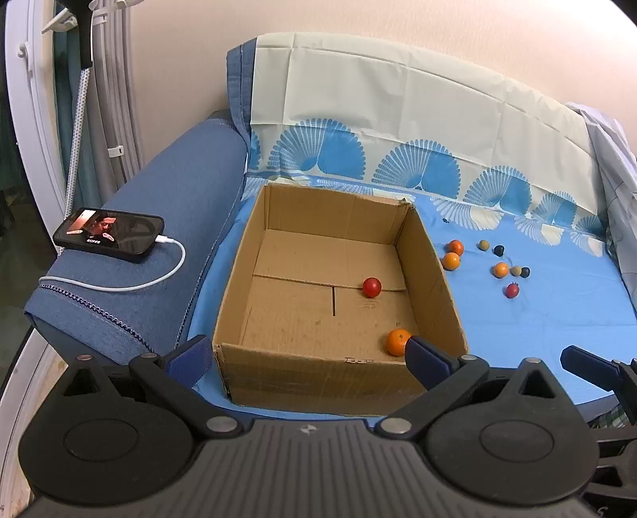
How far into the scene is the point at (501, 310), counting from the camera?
51.3 cm
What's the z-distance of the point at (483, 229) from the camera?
72.1 cm
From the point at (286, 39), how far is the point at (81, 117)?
56.1 cm
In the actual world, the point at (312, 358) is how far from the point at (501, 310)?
45.8 cm
